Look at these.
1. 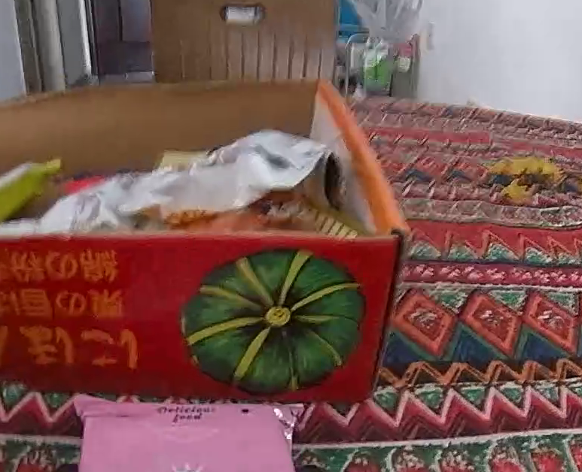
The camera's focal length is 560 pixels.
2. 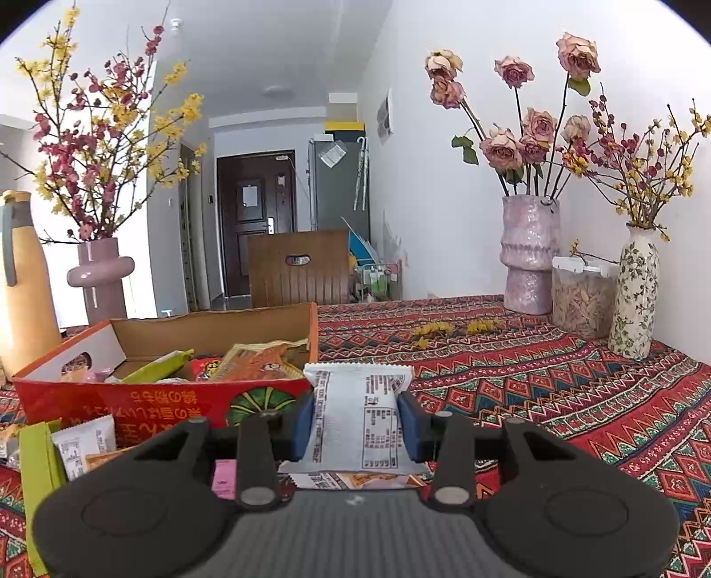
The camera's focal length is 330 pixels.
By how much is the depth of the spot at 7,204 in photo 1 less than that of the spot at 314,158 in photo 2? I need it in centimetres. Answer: 255.1 centimetres
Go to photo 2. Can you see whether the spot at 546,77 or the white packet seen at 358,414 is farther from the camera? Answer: The spot at 546,77
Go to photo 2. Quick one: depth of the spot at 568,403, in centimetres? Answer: 27.9 centimetres
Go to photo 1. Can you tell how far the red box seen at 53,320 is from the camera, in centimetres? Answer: 17.2 centimetres
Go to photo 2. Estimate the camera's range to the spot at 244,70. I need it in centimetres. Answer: 248.8 centimetres
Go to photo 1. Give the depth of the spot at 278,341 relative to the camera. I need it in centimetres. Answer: 18.0 centimetres
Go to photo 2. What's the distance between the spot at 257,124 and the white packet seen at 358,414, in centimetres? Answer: 474.1 centimetres
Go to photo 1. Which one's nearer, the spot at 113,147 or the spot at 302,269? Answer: The spot at 302,269
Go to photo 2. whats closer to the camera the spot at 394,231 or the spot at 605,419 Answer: The spot at 605,419
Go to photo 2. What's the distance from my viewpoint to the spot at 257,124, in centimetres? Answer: 377.5 centimetres
